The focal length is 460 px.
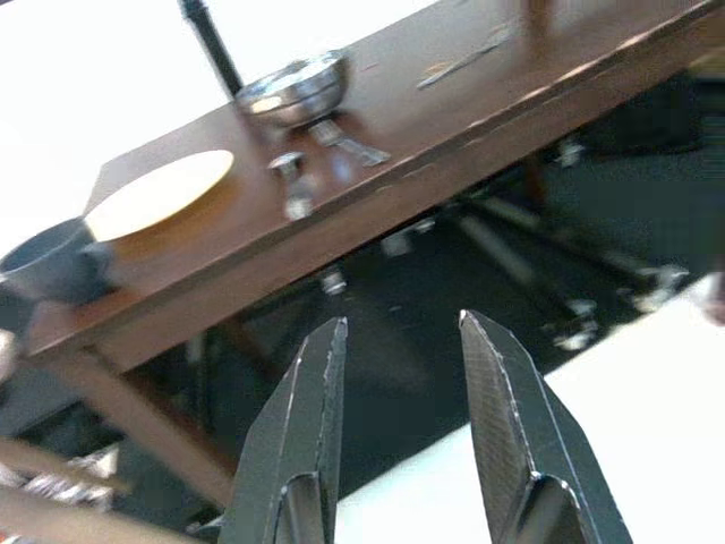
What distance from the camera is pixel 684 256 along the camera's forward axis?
3.216 ft

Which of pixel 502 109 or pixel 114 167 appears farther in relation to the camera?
pixel 114 167

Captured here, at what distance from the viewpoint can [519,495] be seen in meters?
0.069

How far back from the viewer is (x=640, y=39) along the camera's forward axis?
1.547 ft

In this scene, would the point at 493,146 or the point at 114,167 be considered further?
the point at 114,167

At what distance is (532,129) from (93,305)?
0.480 meters

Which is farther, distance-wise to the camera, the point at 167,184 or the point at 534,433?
the point at 167,184

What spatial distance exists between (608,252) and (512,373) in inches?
40.13

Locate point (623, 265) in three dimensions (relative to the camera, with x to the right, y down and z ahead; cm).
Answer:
(52.1, -1.0, 93.1)

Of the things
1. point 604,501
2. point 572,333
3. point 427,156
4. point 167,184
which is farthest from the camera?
point 572,333

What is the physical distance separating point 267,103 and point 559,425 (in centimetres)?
59.5

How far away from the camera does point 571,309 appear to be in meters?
0.905

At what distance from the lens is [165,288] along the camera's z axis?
1.458 ft

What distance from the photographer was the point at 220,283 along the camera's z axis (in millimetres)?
460

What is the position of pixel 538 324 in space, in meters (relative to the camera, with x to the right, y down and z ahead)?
(0.361, 0.113, 0.966)

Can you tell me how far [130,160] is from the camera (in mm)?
897

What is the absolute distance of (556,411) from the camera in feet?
0.248

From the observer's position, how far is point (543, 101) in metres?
0.469

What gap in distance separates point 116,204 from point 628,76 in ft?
2.165

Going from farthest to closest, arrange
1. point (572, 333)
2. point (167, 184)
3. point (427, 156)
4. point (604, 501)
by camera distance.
point (572, 333) → point (167, 184) → point (427, 156) → point (604, 501)

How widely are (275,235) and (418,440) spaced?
582 mm

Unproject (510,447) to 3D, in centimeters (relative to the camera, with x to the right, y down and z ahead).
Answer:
(2.3, 2.8, 7.4)

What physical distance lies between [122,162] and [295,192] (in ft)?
1.971
